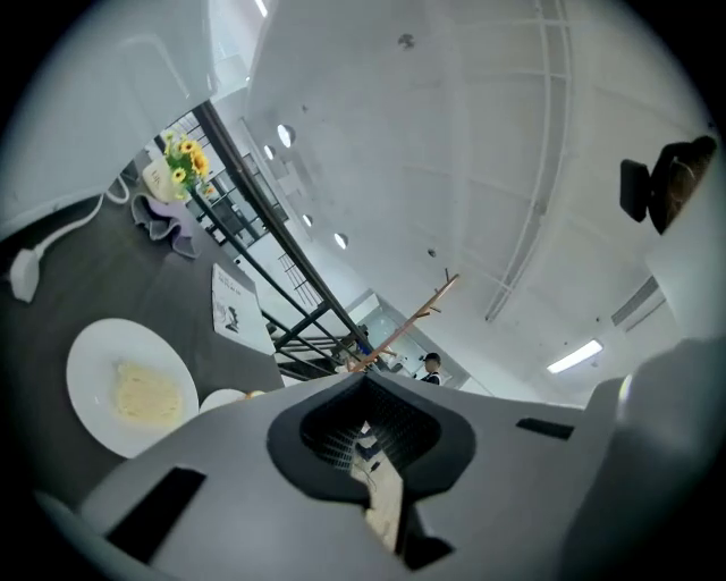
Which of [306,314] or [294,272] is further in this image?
[294,272]

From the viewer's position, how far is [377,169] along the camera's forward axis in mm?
3283

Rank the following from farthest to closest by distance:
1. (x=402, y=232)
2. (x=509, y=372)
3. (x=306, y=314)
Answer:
(x=402, y=232), (x=509, y=372), (x=306, y=314)

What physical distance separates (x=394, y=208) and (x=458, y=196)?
165.7 cm

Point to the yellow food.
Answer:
[132,386]

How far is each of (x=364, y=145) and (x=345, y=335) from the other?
439.3 cm

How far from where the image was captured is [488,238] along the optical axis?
2.48 metres

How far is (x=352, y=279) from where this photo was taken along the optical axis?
547.1 cm

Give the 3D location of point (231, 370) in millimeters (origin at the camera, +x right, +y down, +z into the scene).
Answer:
(-242, 151, 255)

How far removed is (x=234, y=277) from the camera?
51.0 cm

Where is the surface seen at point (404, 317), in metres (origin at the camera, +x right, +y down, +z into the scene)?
(1.079, 0.724, 4.338)

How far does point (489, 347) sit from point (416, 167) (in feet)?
12.97

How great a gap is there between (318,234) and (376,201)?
373.0cm

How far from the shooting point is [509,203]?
1823 millimetres

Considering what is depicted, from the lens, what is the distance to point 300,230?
7017 millimetres

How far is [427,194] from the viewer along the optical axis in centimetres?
288.9

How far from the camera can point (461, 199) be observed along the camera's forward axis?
2429 mm
